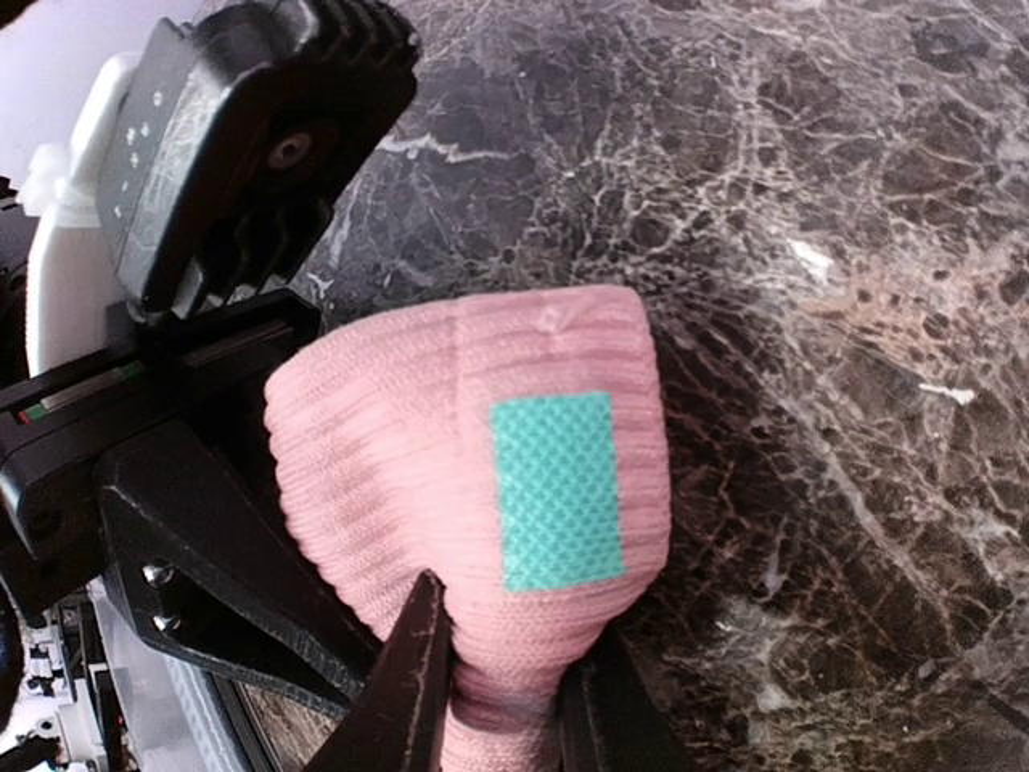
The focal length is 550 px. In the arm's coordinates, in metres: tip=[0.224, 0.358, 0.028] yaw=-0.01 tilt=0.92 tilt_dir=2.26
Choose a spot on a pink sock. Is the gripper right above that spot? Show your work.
Pink sock: at (468, 467)
Spot straight below the gripper: (506, 583)
Error right in the picture ≈ 0.007 m, after correcting for the viewing angle (in raw pixels, the point is left of the landing spot)
Error up in the picture ≈ 0.020 m
Picture right, in the arm's axes = (cos(yaw), sin(yaw)) = (cos(-0.01), sin(-0.01)) = (1.000, -0.010)
Picture up, in the arm's axes = (-sin(yaw), cos(yaw)) = (0.010, 1.000)
Move = error right × picture right + error up × picture up = 0.007 × (1.000, -0.010) + 0.020 × (0.010, 1.000) = (0.007, 0.020) m
New position = tip + move = (0.224, 0.358) + (0.007, 0.020) = (0.231, 0.378) m
Distance to move = √(0.007² + 0.020²) = 0.021 m
Lined up (within 0.02 m)? 0.021 ≥ 0.02, so no
